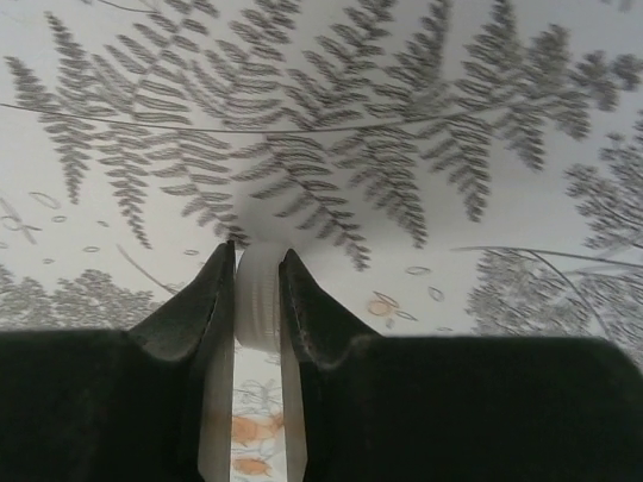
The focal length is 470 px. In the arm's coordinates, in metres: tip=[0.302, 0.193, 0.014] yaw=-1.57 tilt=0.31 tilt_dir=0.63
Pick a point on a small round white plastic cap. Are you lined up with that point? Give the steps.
Small round white plastic cap: pixel (257, 298)
Where the gripper would land: (258, 255)
Offset right in the image ≈ 0.002 m
Offset up in the image ≈ -0.007 m
Image right, in the arm's axes = (cos(yaw), sin(yaw)) = (cos(-1.57), sin(-1.57)) = (0.001, -1.000)
Image up, in the arm's axes = (-sin(yaw), cos(yaw)) = (1.000, 0.001)
Move = offset right × image right + offset up × image up = 0.002 × (0.001, -1.000) + (-0.007) × (1.000, 0.001) = (-0.007, -0.002) m
Goal = tip + move = (0.302, 0.193) + (-0.007, -0.002) = (0.295, 0.191) m
Distance to move = √((-0.007)² + (-0.002)²) = 0.007 m
Lined up (within 0.02 m)? 0.007 < 0.02, so yes
